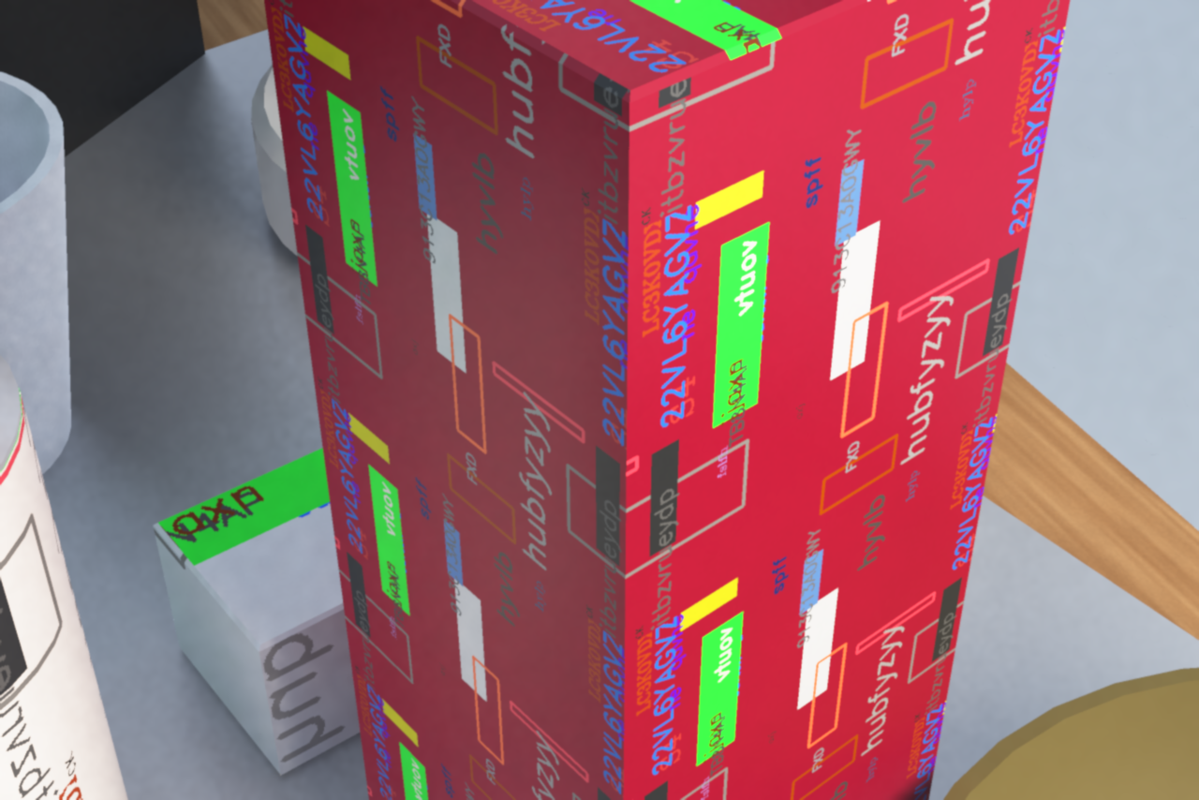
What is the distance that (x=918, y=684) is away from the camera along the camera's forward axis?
284 millimetres

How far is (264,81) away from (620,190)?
0.348m

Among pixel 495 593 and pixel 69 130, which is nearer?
pixel 495 593

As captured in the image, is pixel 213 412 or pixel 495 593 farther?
pixel 213 412

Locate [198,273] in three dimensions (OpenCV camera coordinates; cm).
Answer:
(-11.1, -3.5, 49.2)

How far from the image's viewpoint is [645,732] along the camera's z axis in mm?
234

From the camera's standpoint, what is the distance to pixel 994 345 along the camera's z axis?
246mm

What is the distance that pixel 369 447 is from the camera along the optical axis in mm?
256

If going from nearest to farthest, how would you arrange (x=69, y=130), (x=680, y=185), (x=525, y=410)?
(x=680, y=185), (x=525, y=410), (x=69, y=130)

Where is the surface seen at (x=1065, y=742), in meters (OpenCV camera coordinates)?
(0.081, 0.060, 0.311)

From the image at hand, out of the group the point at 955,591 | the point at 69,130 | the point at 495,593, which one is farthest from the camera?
the point at 69,130

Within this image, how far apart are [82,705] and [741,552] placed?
12.0 cm

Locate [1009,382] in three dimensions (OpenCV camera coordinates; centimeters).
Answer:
(10.5, -0.4, 45.5)

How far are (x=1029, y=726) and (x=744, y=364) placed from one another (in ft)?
0.426

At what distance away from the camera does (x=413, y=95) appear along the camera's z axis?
205mm

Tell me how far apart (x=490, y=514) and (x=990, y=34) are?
0.288ft

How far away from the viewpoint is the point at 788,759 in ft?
0.874

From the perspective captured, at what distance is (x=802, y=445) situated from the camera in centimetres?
22.5

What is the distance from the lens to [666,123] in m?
0.178

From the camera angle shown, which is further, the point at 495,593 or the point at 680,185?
the point at 495,593

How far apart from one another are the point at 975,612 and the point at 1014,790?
0.283 ft

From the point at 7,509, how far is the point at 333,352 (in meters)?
0.051

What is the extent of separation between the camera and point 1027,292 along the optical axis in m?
2.046
